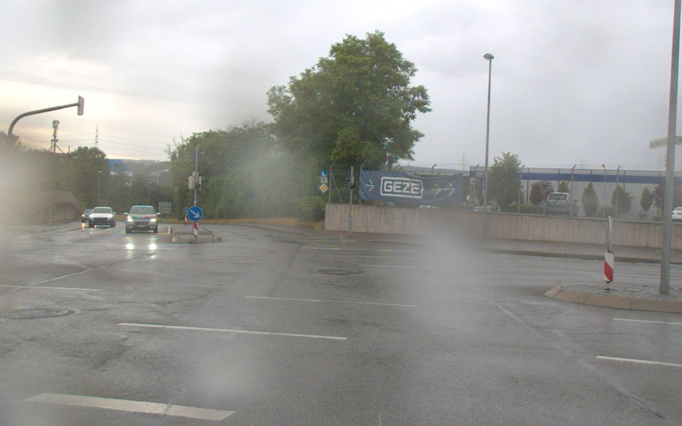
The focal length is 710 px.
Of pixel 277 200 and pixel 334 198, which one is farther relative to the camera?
pixel 277 200

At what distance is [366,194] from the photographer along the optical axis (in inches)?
1502

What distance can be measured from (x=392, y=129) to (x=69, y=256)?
26887 millimetres

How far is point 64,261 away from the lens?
1930 centimetres

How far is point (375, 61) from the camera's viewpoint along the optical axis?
4103 centimetres

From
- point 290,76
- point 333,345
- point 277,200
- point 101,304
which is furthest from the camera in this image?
point 277,200

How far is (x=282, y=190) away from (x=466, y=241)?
32473mm

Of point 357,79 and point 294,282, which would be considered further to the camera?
point 357,79

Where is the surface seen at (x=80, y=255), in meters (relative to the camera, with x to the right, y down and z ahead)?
(-7.67, 1.20, 21.41)

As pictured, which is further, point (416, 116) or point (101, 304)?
point (416, 116)

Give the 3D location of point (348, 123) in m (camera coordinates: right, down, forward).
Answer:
(0.45, -5.02, 41.65)

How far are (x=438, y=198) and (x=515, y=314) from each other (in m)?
24.4

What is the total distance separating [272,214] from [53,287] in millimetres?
50270

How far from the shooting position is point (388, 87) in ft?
138

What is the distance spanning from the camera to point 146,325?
9.30m

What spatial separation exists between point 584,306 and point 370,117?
99.7 feet

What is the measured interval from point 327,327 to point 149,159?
21659 millimetres

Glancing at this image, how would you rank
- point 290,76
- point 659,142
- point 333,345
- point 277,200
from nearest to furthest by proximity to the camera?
point 333,345 < point 659,142 < point 290,76 < point 277,200

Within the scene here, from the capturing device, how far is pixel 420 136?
41462mm

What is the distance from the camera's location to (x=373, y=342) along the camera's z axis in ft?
26.5

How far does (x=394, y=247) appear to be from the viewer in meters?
26.6

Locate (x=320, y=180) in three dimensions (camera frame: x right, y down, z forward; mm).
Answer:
(-1187, -1841, 42259)

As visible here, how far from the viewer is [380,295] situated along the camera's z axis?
40.2ft
